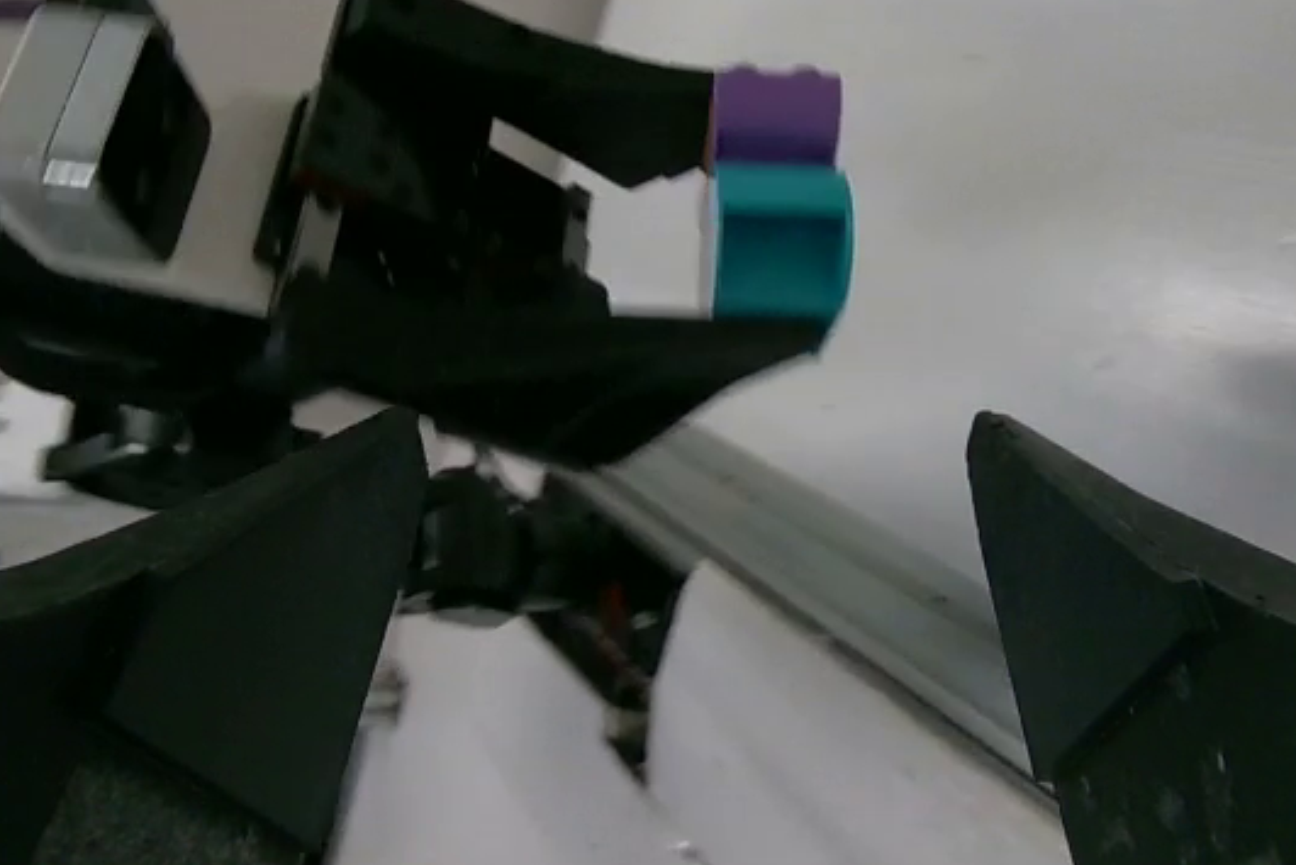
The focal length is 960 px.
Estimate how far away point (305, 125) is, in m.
0.236
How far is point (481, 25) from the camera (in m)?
0.252
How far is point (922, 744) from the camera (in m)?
0.421
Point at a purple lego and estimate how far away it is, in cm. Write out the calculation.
Location: (771, 115)
Edge pixels: (715, 114), (839, 117)
Size in pixels = sqrt((839 - 715)**2 + (117 - 114)**2) = 124 px
Actual size ~ 3.0 cm
Depth = focal length * actual size / size in pixels = 960 * 3.0 / 124 = 23.2 cm
